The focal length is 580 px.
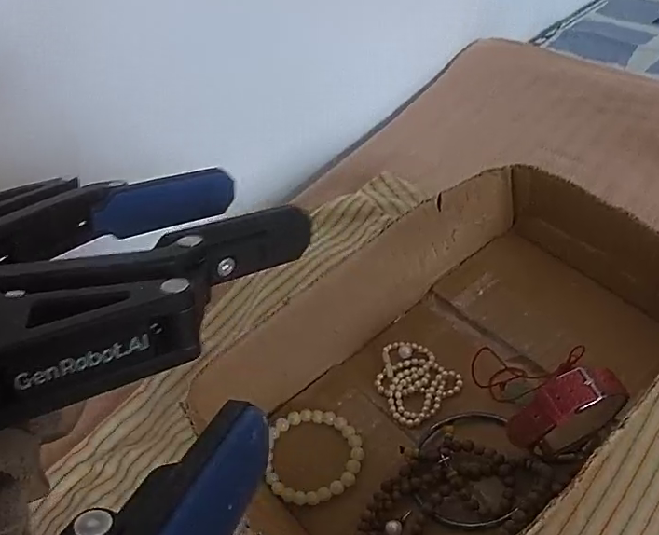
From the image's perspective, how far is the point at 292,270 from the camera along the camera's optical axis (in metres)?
0.432

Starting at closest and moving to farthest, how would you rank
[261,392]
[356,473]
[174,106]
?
[356,473] < [261,392] < [174,106]

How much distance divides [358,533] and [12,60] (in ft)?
1.139

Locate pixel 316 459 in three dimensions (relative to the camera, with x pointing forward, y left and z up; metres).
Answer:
(0.313, 0.011, -0.107)

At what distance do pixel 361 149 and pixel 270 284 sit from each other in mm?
180

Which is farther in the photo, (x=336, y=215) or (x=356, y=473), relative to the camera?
(x=336, y=215)

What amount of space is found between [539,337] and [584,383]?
0.085 m

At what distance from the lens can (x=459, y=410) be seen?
315 millimetres

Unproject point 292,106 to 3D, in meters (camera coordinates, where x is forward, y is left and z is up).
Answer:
(0.493, 0.037, 0.139)

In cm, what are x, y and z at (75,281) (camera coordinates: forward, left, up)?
(13.9, 6.7, -0.4)

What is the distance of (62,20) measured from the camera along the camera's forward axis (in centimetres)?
32.8

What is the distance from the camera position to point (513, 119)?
0.516 m

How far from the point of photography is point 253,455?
11.3 cm

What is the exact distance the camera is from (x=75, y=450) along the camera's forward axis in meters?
0.372

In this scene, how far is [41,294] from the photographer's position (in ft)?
0.424

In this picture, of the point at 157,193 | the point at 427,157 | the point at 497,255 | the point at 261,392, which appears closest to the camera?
the point at 157,193

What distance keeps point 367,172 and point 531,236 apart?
0.176 m

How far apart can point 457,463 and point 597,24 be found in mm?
664

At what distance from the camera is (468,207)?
0.368 m

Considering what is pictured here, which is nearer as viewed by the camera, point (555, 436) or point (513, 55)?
point (555, 436)

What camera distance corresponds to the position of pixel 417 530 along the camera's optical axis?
267 mm

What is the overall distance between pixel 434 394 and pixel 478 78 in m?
0.380

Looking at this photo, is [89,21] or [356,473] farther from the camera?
[89,21]
